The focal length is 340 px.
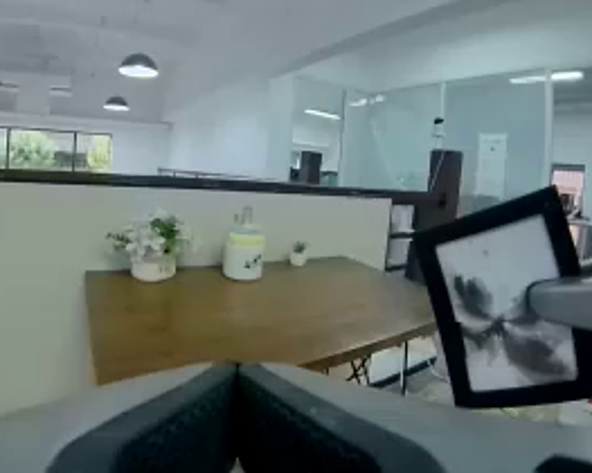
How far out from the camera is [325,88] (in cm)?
442.6

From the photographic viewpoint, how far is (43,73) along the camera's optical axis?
427.2 cm

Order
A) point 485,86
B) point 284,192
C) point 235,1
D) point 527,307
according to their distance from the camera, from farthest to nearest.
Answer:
point 235,1, point 485,86, point 284,192, point 527,307

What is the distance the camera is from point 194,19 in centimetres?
421.5

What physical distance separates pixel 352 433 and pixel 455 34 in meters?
4.346

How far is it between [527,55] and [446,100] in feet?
3.618

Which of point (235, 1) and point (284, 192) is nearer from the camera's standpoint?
point (284, 192)

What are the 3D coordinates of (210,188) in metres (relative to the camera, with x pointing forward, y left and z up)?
(1.057, 0.273, 0.156)

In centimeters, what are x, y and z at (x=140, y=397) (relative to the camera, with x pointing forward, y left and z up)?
(8.1, 4.0, -4.4)

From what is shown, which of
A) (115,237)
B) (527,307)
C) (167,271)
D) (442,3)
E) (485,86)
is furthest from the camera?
(485,86)

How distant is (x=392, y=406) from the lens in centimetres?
8.5

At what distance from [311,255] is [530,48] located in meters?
3.465

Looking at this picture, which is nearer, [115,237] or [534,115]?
[115,237]

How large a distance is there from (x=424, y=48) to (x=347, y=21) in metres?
1.687

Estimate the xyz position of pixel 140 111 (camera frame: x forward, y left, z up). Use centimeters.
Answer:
(520.9, 266.4, 217.9)

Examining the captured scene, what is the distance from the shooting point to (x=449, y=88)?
3.879m

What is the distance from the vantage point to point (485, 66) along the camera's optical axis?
11.199 feet

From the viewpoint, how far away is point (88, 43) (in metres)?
4.206

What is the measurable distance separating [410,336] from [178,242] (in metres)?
0.636

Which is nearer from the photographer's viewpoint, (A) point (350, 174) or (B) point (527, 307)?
(B) point (527, 307)

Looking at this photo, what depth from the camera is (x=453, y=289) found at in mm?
267

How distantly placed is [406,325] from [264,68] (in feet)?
11.729

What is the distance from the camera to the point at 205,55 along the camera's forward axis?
454.6 centimetres
